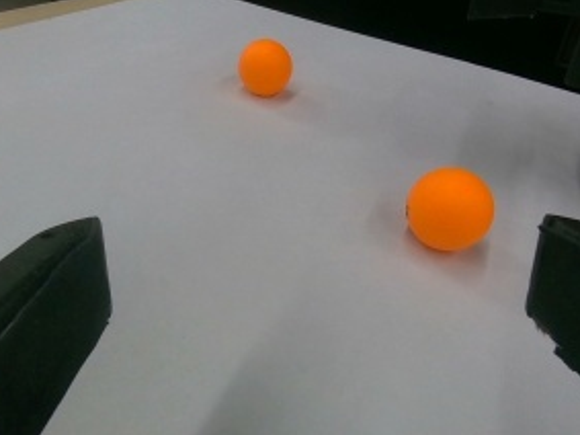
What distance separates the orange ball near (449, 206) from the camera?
0.200 meters
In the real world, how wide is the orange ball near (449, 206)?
0.038 meters
